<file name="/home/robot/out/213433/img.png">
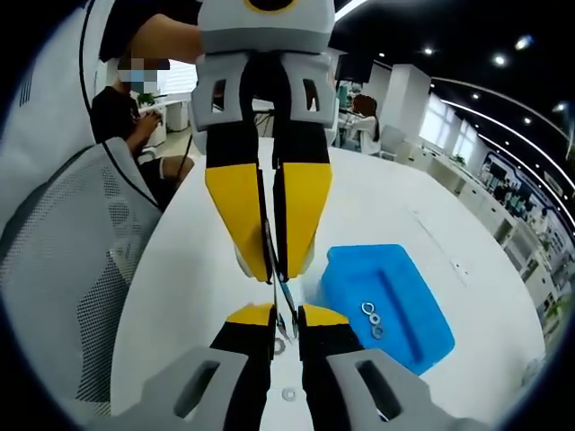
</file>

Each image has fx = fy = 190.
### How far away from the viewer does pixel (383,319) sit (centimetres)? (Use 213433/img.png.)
19.5 centimeters

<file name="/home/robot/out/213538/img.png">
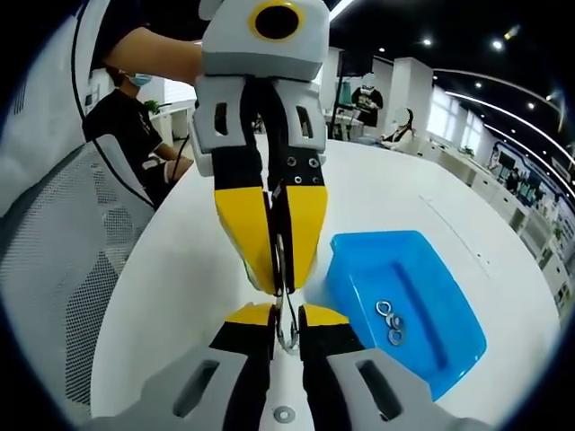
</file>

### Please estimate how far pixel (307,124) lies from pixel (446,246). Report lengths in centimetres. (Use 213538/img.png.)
33.2 centimeters

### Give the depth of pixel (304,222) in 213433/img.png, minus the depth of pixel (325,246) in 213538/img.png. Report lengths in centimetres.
-16.3 centimeters

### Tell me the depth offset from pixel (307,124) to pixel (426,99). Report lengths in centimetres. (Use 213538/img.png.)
266.9 centimeters

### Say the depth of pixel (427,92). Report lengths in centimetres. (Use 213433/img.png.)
272.7 centimeters

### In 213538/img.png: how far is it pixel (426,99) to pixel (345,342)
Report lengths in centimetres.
492.7 centimeters

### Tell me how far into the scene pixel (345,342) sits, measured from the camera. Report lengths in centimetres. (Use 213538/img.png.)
6.5 centimeters

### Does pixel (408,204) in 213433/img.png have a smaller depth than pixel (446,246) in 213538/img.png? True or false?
false

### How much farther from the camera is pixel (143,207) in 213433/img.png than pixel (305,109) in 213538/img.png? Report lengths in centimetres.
14.5 centimeters

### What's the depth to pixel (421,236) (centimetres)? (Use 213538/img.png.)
18.5 centimeters

